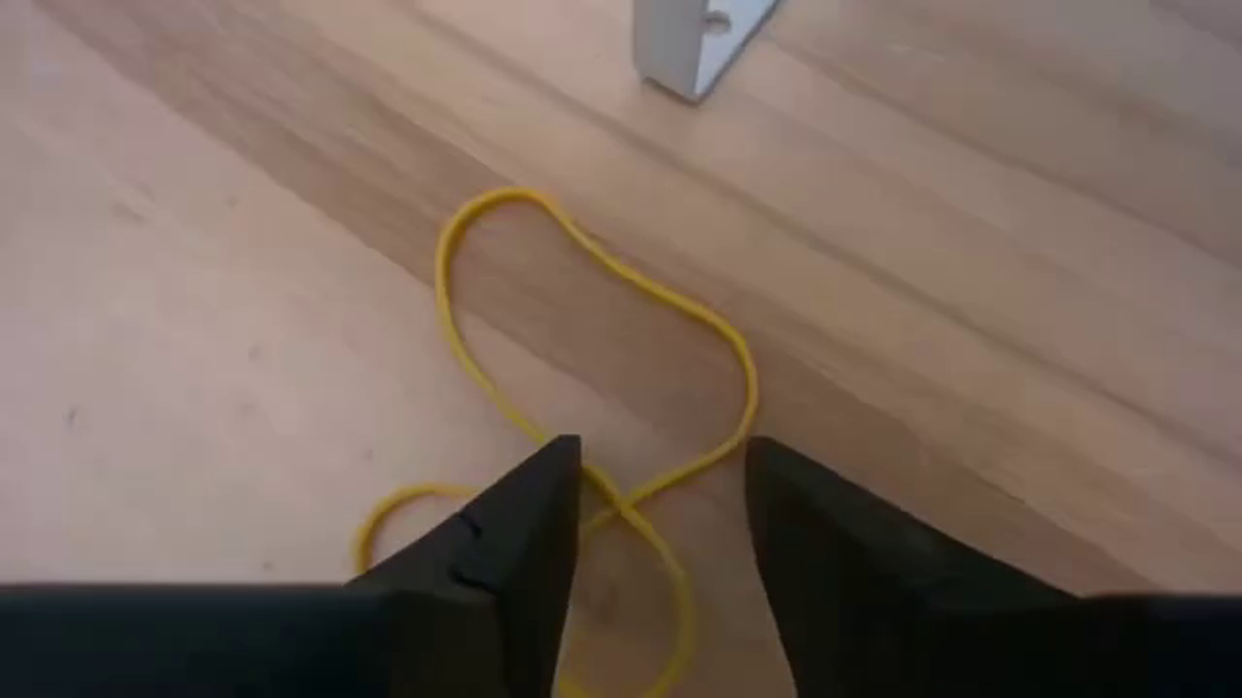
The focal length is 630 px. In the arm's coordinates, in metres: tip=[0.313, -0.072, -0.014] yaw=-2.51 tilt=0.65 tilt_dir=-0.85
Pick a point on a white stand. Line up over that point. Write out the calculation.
White stand: at (691, 31)
Spot straight below the gripper: (676, 460)
Error right in the image ≈ 0.004 m
Error up in the image ≈ 0.078 m
Image right, in the arm's axes = (cos(yaw), sin(yaw)) = (cos(-2.51), sin(-2.51)) = (-0.807, -0.590)
Image up, in the arm's axes = (-sin(yaw), cos(yaw)) = (0.590, -0.807)
Move = error right × image right + error up × image up = 0.004 × (-0.807, -0.590) + 0.078 × (0.590, -0.807) = (0.043, -0.065) m
Target = tip + move = (0.313, -0.072) + (0.043, -0.065) = (0.356, -0.137) m
Length of the move = √(0.043² + (-0.065)²) = 0.078 m
Lined up already (within 0.02 m)? 0.078 ≥ 0.02, so no
